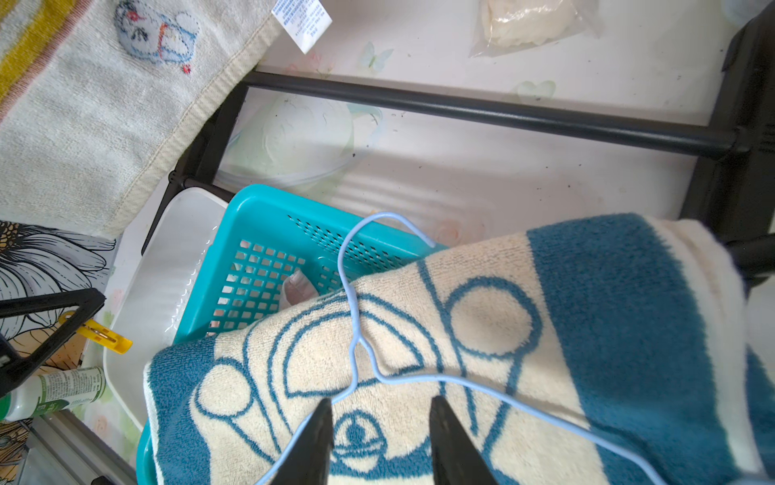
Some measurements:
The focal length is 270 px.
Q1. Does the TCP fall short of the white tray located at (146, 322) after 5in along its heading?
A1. Yes

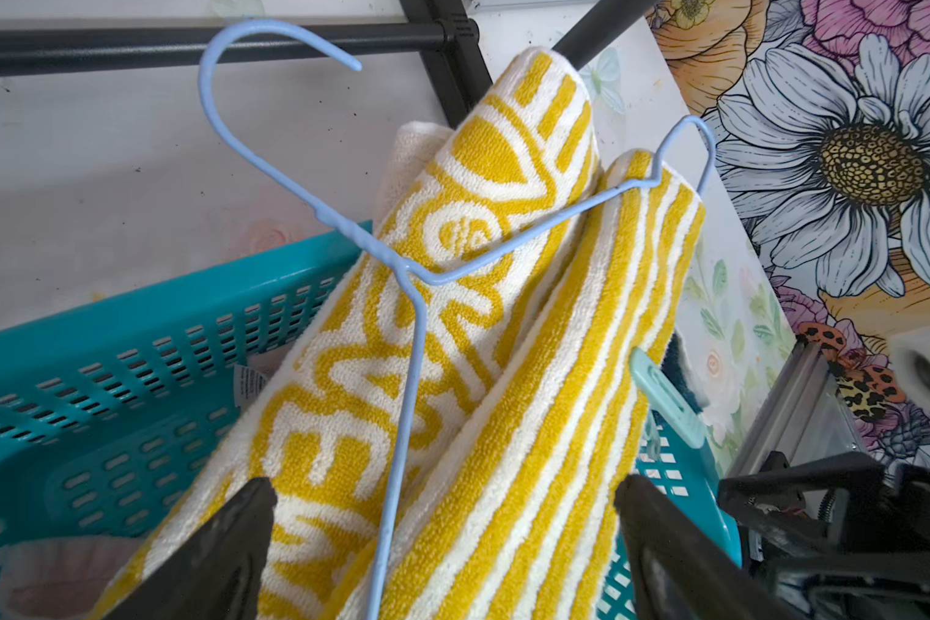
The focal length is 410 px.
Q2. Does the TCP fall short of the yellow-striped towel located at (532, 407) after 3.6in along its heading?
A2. No

